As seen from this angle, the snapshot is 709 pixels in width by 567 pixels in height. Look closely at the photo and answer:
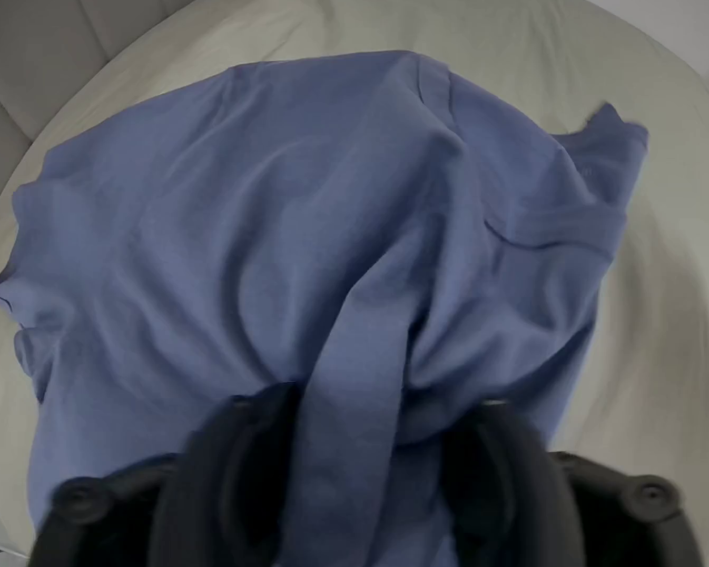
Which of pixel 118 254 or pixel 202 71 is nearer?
pixel 118 254

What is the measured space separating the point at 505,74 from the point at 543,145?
0.075 metres

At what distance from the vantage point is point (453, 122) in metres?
0.171

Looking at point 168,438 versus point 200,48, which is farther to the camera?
point 200,48

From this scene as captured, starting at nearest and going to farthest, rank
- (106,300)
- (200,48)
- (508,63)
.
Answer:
(106,300) → (508,63) → (200,48)

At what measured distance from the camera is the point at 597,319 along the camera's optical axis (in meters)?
0.107

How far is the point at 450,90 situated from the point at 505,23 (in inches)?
6.97

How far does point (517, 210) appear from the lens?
138 mm

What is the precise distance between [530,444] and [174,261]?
160 mm

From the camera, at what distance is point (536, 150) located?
5.81 inches

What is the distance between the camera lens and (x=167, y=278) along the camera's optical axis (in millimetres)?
119

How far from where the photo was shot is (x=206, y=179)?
0.136 meters

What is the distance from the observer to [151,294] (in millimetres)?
114

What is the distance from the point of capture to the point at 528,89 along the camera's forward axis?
16.1 cm

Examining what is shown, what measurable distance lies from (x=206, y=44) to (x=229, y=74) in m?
0.102

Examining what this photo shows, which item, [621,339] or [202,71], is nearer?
[621,339]

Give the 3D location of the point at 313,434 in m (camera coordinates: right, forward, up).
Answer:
(-0.017, 0.114, -0.063)

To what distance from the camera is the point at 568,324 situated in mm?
129

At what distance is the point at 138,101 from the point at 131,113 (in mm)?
17

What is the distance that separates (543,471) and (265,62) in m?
0.268

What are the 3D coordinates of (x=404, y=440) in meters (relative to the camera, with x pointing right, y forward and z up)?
(0.022, 0.122, -0.071)

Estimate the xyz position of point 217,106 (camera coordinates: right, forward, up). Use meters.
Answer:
(-0.105, 0.184, 0.131)

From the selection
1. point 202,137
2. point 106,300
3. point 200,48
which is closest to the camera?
point 106,300
